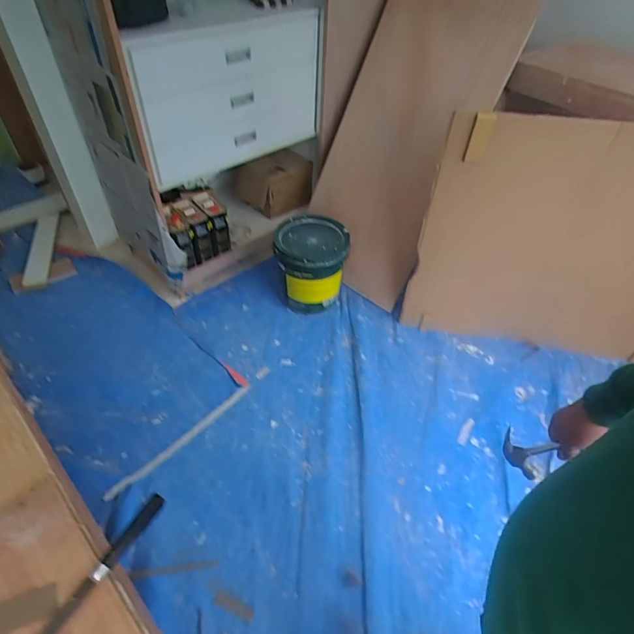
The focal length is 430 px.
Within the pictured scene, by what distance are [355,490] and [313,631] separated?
37.2 centimetres

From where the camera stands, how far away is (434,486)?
4.350 ft

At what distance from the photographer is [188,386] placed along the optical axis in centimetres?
154.9

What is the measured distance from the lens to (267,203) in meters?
2.10

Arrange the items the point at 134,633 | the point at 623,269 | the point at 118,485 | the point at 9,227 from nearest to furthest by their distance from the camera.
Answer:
the point at 134,633 → the point at 118,485 → the point at 623,269 → the point at 9,227

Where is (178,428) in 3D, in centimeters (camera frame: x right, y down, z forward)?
(-46.7, 37.7, 144.4)

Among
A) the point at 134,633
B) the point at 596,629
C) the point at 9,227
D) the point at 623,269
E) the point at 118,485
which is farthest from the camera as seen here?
the point at 9,227

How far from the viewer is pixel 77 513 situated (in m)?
0.68

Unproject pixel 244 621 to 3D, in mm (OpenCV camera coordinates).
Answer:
(-181, 764, 1075)

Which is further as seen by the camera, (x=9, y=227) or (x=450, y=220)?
(x=9, y=227)

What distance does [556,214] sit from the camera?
4.286 feet

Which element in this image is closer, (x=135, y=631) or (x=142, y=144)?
(x=135, y=631)

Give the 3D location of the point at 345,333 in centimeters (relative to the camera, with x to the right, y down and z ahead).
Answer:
(11.4, 6.7, 172.4)

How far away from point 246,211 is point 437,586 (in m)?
1.72

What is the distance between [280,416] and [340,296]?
1.976 feet

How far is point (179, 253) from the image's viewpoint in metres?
1.74

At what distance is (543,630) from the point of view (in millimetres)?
249

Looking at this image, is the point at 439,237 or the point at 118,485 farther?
the point at 439,237

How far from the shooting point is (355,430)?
4.687 feet

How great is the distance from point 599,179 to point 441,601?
122.0 centimetres

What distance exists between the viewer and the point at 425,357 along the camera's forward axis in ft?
5.44

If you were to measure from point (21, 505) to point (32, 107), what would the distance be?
5.415ft

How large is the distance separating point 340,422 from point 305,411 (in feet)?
0.42
